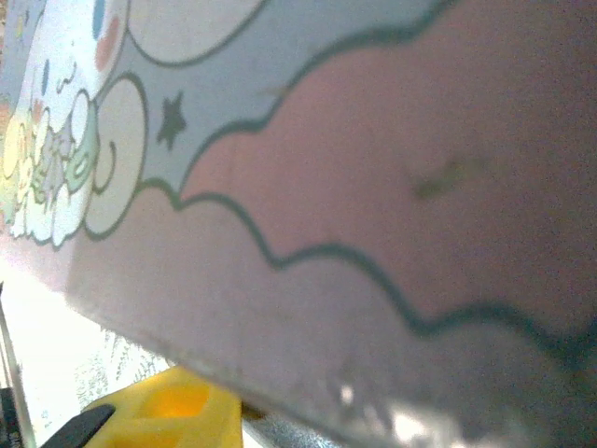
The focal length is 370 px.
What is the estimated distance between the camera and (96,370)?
0.775 feet

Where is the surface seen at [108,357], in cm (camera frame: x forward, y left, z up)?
(22.4, 11.9, -8.3)

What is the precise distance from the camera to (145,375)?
0.617ft

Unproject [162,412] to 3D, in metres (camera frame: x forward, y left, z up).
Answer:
(0.064, 0.025, -0.033)

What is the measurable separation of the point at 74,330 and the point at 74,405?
0.171ft

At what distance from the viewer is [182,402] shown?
6.8cm

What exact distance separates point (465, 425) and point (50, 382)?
354 millimetres

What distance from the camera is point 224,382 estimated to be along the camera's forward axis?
0.072 meters

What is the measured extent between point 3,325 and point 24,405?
0.176m

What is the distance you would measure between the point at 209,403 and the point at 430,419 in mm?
39

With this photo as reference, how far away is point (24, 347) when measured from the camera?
37.7cm

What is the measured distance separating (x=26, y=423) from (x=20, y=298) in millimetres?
142

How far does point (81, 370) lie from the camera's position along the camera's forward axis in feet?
0.838

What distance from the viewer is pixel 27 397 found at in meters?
0.348

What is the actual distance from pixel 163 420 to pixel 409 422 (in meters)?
0.041

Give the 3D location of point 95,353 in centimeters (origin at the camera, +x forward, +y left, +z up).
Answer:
(23.9, 13.6, -8.6)

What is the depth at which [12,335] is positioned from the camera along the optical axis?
1.391 feet

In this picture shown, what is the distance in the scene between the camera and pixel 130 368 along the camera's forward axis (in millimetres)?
202
